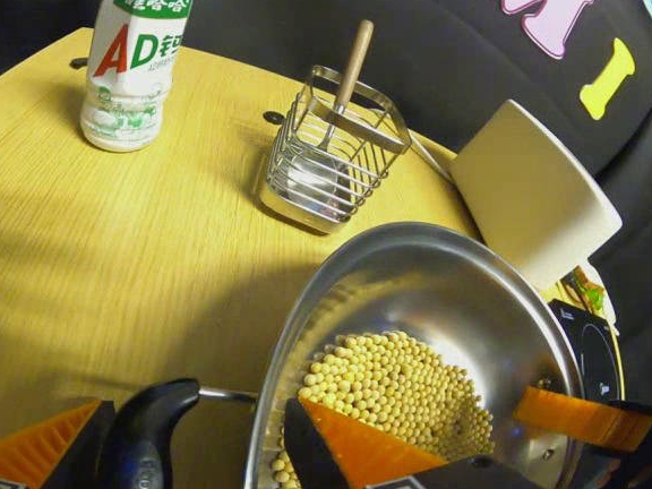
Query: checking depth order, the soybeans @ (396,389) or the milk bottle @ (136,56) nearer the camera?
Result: Going with the milk bottle.
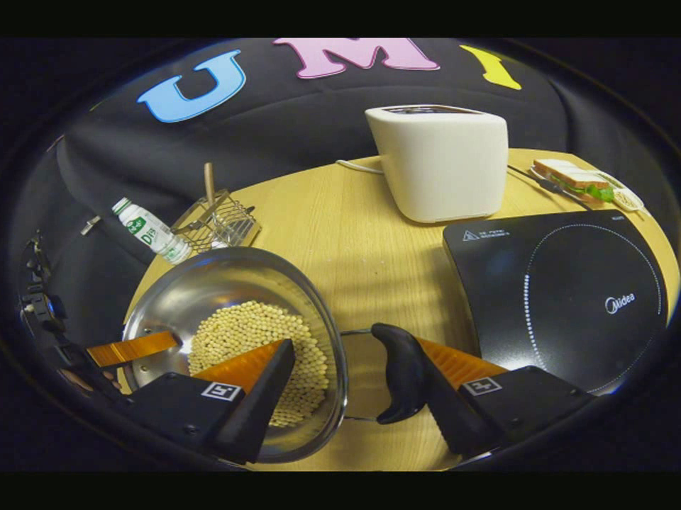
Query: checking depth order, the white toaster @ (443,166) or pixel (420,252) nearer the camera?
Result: Going with the white toaster @ (443,166).
